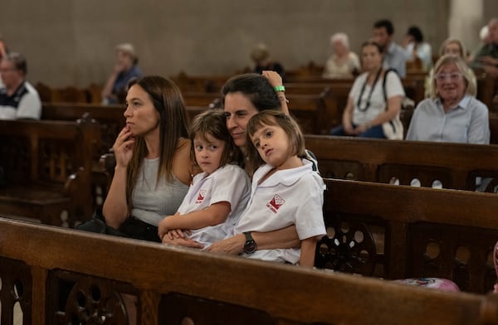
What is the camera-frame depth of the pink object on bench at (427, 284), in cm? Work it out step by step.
Edges: (394, 281), (460, 291)
True span parallel to the image plane ~ 22.3 cm
Apparent span = sqrt((460 - 394)**2 + (291 - 281)**2) = 67 px
Focal length ~ 840 px
Distance from the camera = focal length * true span / apparent span = 840 * 22.3 / 67 = 279.6 cm
